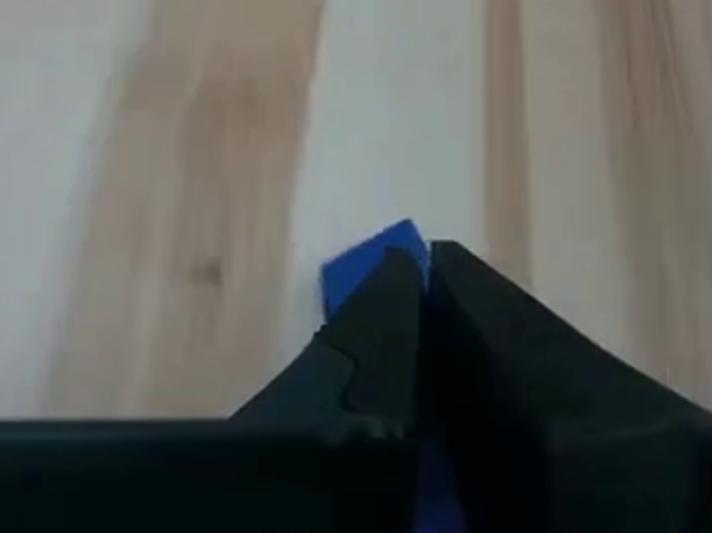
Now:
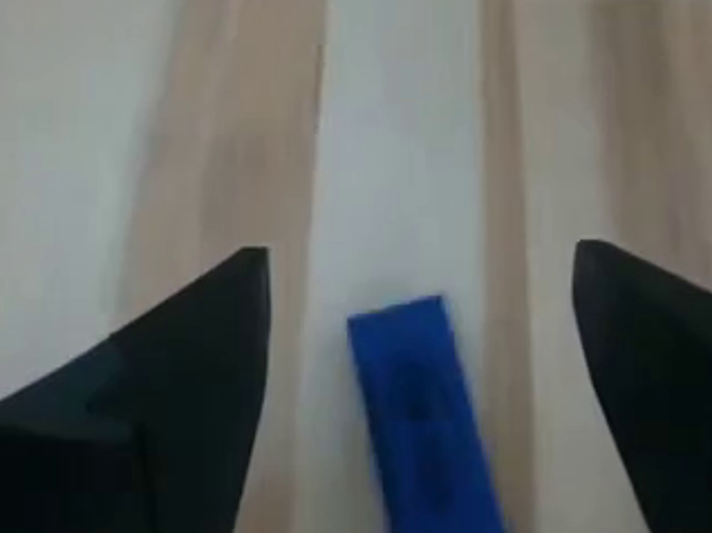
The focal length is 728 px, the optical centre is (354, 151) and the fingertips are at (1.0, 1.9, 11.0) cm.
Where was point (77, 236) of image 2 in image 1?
[43, 159]
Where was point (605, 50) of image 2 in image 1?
[610, 13]
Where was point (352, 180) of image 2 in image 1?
[347, 117]
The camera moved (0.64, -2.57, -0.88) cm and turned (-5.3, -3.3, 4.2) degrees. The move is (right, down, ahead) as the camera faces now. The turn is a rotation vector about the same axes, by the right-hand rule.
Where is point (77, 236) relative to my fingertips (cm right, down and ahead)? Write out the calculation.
Match in image 1: (43, 159)
Lens distortion: small
With the camera's turn undone = (43, 159) rotated by (5.3, 3.3, -4.2) degrees = (90, 113)
Shift in y = 113 - 236 = -123 px
Pixels from centre = 113 - 151 = -38 px
Depth = (focal length × move down - pixels from centre × move ahead) / shift = (728 × (-2.57) - (-38) × (-0.88)) / (-123) = (-1870.96 - 33.44) / (-123) = -1904.4 / (-123) = 15.5 cm
Right of the camera = (x - centre x) × depth / focal length = (77 - 354) × 15.5 / 728 = -5.9 cm
Down from the camera = (y - centre y) × depth / focal length = (236 - 151) × 15.5 / 728 = 1.8 cm
Offset = (right, down, depth) - fingertips = (-5.9, 1.8, 15.5) - (1.0, 1.9, 11.0) = (-6.9, -0.1, 4.5) cm
Would the fingertips close on that exact spot? no
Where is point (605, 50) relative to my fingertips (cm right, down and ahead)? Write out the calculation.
Match in image 1: (610, 13)
Lens distortion: small
With the camera's turn undone = (610, 13) rotated by (5.3, 3.3, -4.2) degrees = (651, -83)
Shift in y = -83 - 50 = -133 px
Pixels from centre = -83 - 151 = -234 px
Depth = (focal length × move down - pixels from centre × move ahead) / shift = (728 × (-2.57) - (-234) × (-0.88)) / (-133) = (-1870.96 - 205.92) / (-133) = -2076.88 / (-133) = 15.6 cm
Right of the camera = (x - centre x) × depth / focal length = (605 - 354) × 15.6 / 728 = 5.4 cm
Down from the camera = (y - centre y) × depth / focal length = (50 - 151) × 15.6 / 728 = -2.2 cm
Offset = (right, down, depth) - fingertips = (5.4, -2.2, 15.6) - (1.0, 1.9, 11.0) = (4.4, -4.1, 4.6) cm
Would the fingertips close on that exact spot? no
